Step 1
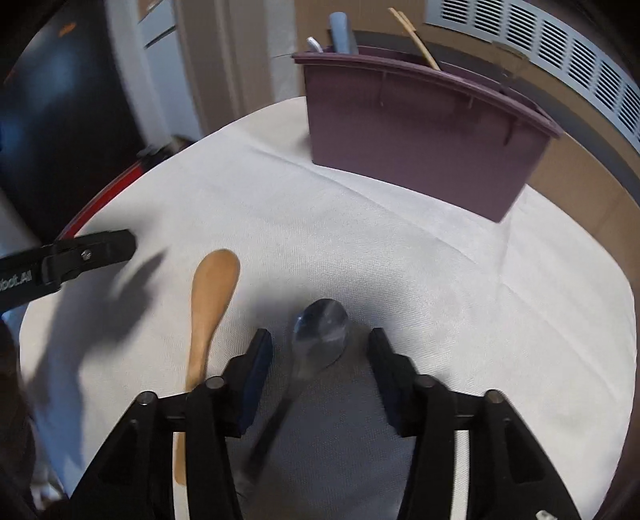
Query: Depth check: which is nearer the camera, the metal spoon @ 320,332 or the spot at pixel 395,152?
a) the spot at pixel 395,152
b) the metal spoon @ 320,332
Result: b)
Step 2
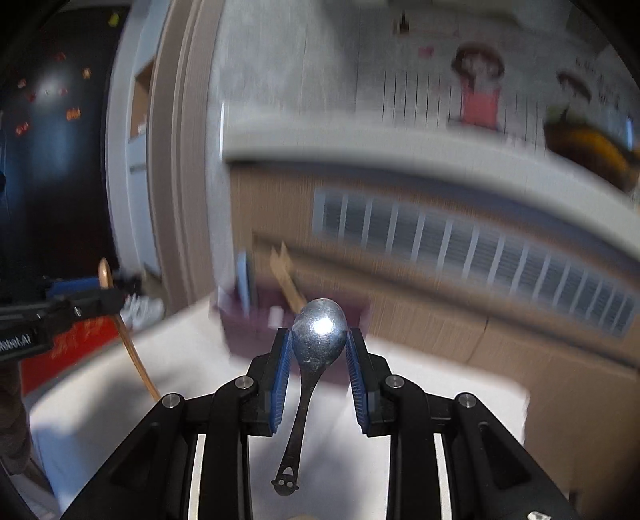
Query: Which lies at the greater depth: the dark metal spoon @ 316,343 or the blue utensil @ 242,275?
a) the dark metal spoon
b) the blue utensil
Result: b)
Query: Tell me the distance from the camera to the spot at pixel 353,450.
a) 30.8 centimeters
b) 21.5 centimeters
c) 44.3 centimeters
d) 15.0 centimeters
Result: b)
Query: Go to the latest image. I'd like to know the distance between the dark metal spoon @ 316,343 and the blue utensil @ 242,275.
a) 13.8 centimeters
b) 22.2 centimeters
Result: b)
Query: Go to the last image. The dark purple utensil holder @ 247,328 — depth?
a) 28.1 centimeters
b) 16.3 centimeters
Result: a)
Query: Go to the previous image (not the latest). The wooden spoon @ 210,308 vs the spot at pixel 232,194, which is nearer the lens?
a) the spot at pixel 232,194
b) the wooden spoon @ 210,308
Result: b)
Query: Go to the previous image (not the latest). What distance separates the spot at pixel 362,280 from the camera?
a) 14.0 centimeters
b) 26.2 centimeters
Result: a)
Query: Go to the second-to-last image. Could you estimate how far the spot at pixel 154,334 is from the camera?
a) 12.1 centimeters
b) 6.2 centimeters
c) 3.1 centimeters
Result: a)
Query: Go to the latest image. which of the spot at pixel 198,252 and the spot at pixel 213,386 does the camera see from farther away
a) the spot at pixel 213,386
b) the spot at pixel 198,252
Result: b)
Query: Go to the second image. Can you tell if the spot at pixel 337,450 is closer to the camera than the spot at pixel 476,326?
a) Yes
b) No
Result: a)
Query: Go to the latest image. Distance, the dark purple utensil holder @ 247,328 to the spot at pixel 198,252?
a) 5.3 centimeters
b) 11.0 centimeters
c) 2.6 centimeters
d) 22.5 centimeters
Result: d)
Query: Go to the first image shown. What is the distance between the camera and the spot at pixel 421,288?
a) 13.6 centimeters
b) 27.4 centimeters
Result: a)
